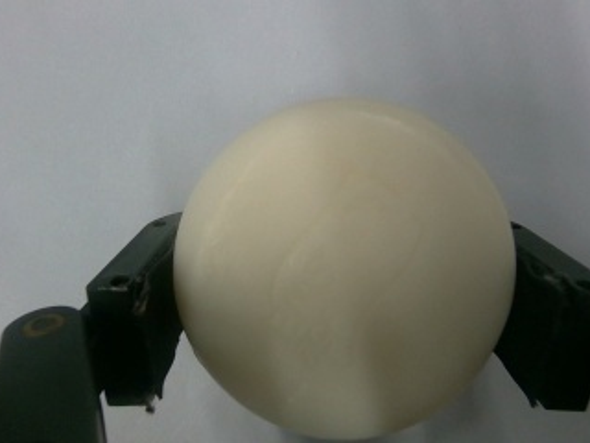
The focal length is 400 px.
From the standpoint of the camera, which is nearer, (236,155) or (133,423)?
(236,155)

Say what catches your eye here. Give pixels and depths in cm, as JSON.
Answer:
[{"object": "soap", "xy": [345, 268], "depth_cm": 6.1}]

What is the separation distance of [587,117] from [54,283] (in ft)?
0.50

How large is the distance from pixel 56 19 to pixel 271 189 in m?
0.09

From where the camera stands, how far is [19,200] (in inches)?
4.38

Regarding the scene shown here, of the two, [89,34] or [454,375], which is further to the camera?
[89,34]

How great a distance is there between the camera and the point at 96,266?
0.11 metres

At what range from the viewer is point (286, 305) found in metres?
0.06

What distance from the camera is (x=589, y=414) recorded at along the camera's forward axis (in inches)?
3.82

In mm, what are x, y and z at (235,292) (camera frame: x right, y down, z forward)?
(-9, 11, 63)

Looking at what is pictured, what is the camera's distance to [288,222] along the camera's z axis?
0.06 metres

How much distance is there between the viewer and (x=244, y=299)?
0.06 metres

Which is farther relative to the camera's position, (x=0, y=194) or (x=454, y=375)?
(x=0, y=194)

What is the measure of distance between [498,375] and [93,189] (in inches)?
4.90

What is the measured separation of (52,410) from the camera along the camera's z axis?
45mm

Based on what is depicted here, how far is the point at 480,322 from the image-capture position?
0.07 meters

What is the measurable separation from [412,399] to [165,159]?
8.4cm

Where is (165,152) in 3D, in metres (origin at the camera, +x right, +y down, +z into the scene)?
(-0.036, -0.019, 0.110)
